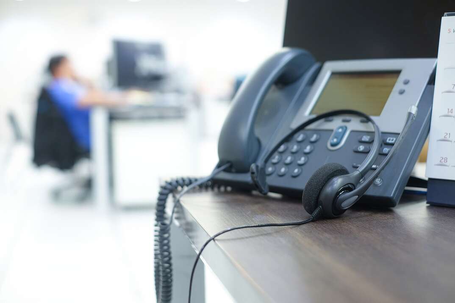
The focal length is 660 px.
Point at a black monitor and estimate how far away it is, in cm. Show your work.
Pixel: (137, 64)
Edges: (110, 62), (165, 66)
Size in the image = sqrt((165 - 110)^2 + (66 - 62)^2) = 55 px
Physical size ≈ 34.1 cm
Depth = focal length * physical size / size in the image = 660 * 34.1 / 55 = 409.2 cm
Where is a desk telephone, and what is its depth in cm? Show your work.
Pixel: (330, 136)
Edges: (220, 137), (430, 105)
Size in the image = sqrt((430 - 220)^2 + (137 - 105)^2) = 212 px
Physical size ≈ 28.9 cm
Depth = focal length * physical size / size in the image = 660 * 28.9 / 212 = 90.0 cm
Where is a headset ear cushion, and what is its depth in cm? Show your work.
Pixel: (320, 184)
Edges: (303, 206), (337, 163)
Size in the image = sqrt((337 - 303)^2 + (206 - 163)^2) = 55 px
Physical size ≈ 6.3 cm
Depth = focal length * physical size / size in the image = 660 * 6.3 / 55 = 75.6 cm
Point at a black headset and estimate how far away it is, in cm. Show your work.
Pixel: (336, 174)
Edges: (260, 192), (415, 117)
Size in the image = sqrt((415 - 260)^2 + (192 - 117)^2) = 172 px
Physical size ≈ 19.7 cm
Depth = focal length * physical size / size in the image = 660 * 19.7 / 172 = 75.6 cm
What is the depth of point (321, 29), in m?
1.053
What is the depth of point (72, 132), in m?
3.966
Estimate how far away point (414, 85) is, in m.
0.837
